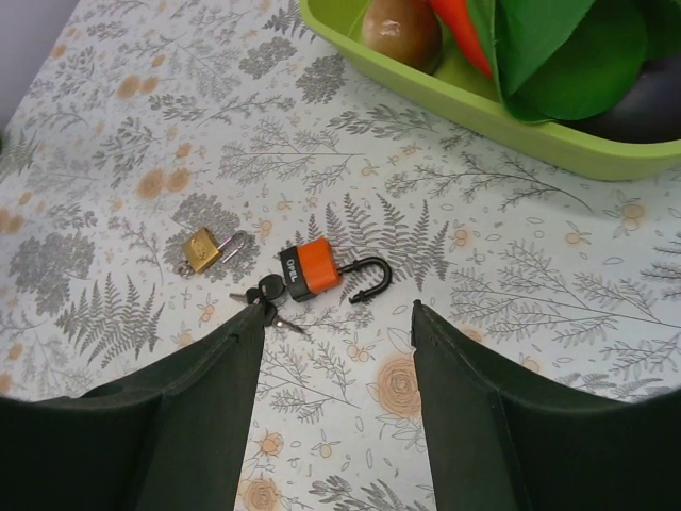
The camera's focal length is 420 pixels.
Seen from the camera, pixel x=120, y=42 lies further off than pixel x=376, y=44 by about 0.268 m.
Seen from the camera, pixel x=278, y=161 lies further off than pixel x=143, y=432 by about 0.362 m.
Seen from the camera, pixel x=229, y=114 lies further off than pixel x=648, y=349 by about 0.211 m.
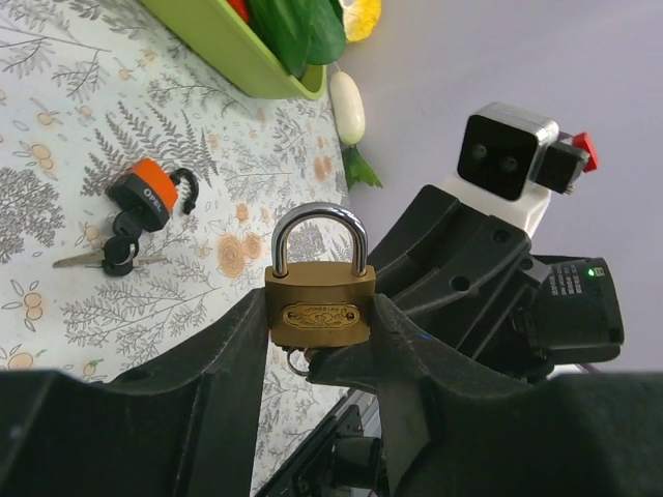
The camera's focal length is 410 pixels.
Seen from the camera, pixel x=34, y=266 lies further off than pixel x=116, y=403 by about 0.214 m.
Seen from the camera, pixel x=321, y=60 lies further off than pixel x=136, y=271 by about 0.085 m.
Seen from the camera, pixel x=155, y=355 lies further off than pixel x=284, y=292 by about 0.184 m.
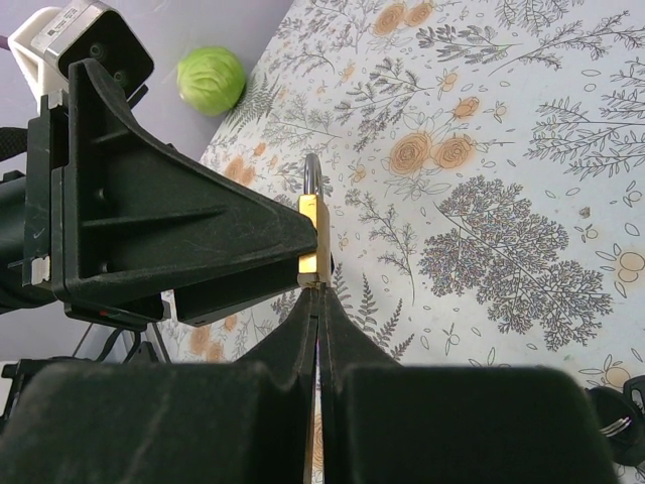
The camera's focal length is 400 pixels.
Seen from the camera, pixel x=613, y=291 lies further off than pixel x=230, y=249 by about 0.064 m.
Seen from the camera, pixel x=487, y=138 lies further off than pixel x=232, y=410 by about 0.255 m.
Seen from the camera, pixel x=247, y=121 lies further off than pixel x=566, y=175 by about 0.315 m.
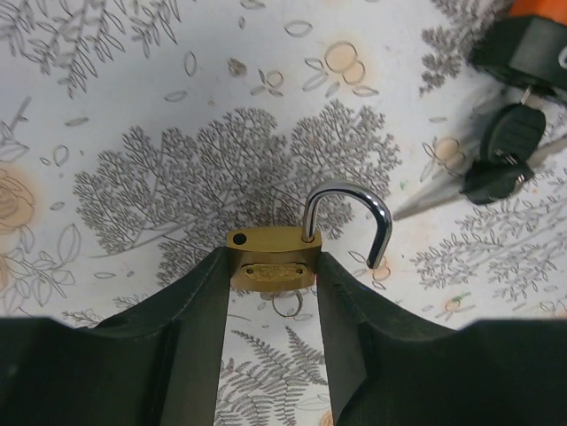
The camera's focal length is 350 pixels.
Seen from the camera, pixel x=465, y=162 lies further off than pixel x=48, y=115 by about 0.027 m.
